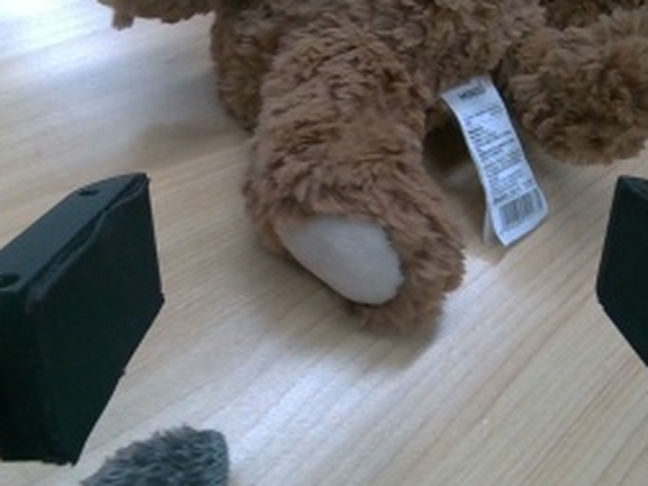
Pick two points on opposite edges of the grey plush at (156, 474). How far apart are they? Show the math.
True size ≈ 3.7 cm
Edges: (93, 474), (227, 474)
Size in the image = 227 − 93 = 134 px
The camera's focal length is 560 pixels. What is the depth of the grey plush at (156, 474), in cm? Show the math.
Depth = focal length × true size ÷ size in the image = 560 × 3.7 ÷ 134 = 15.5 cm
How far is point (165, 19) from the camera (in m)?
0.241
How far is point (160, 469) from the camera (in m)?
0.155
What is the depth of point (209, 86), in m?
0.294
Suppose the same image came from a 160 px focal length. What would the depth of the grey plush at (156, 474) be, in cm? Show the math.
Depth = focal length × true size ÷ size in the image = 160 × 3.7 ÷ 134 = 4.4 cm
